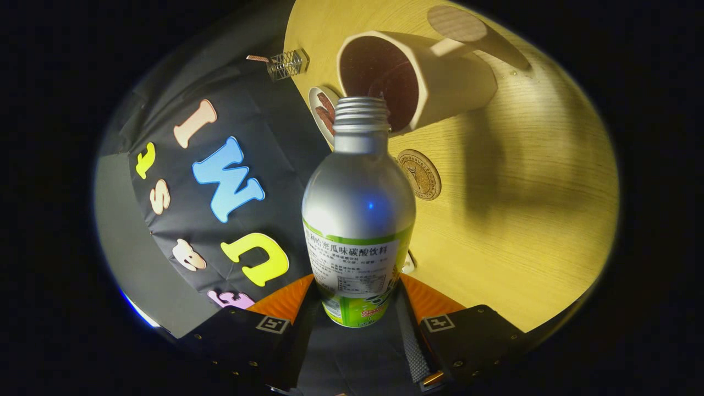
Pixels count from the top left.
Seen from the camera, the bottle at pixel x=358, y=209 lies at a depth of 2.9 inches.
Between the surface at x=223, y=212 and the surface at x=499, y=263, the one closer to the camera is the surface at x=499, y=263.
Measured from the camera, the surface at x=449, y=125 is 6.6 inches away.
Measured in 3D, the distance from the bottle at pixel x=358, y=209 to the surface at x=223, y=212 is 33.8 inches.
Taking depth into account, the surface at x=273, y=108 and the surface at x=271, y=231 are 24.7 inches apart.
The camera's distance to the surface at x=433, y=137 comes out to 7.9 inches.
The surface at x=449, y=125 and the surface at x=433, y=137 sit about 1.4 inches from each other.
